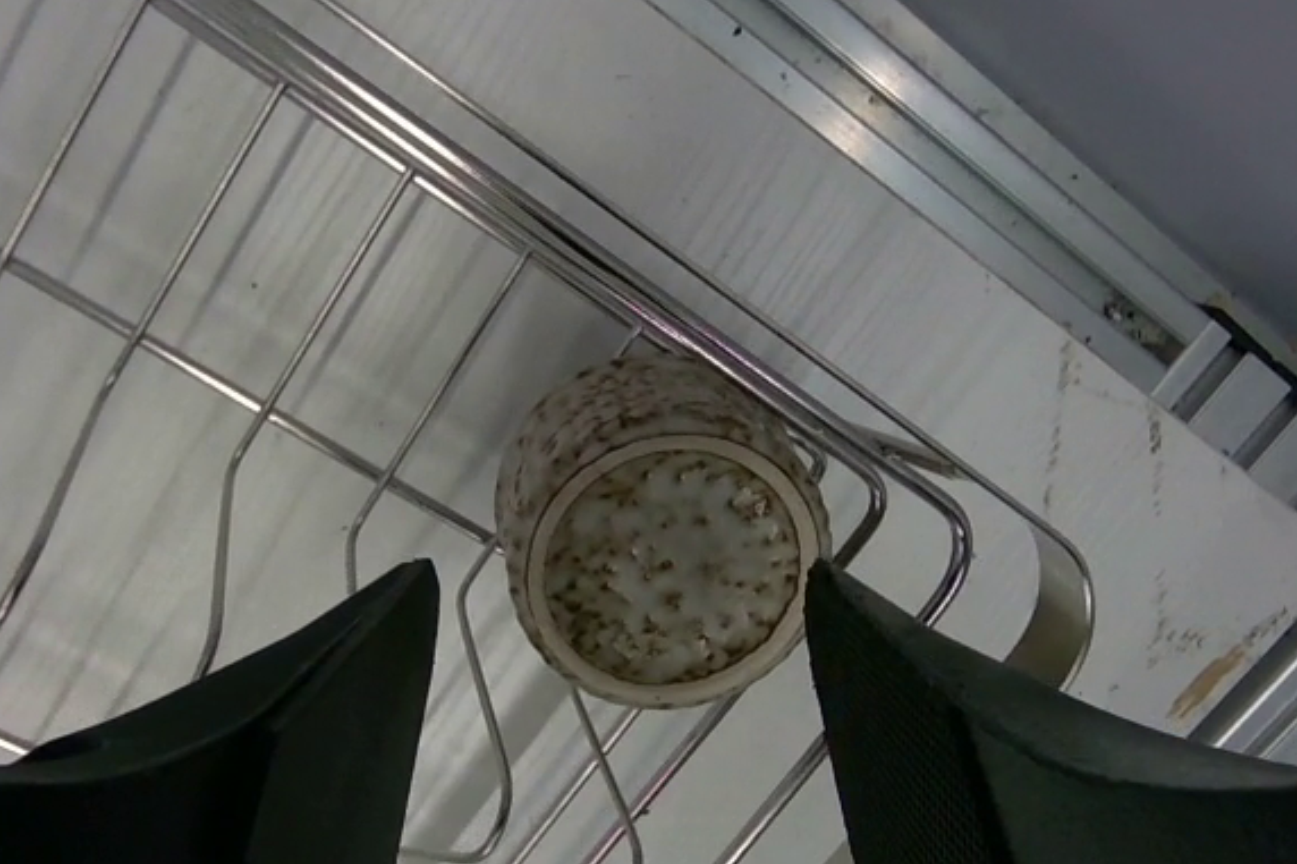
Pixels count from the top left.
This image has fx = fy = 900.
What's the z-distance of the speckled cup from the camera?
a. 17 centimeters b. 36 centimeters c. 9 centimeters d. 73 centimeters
a
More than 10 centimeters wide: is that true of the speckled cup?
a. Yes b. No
b
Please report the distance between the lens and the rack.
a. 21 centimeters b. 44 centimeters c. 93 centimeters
a
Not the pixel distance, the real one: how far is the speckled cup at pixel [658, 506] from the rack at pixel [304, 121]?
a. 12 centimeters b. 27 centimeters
a
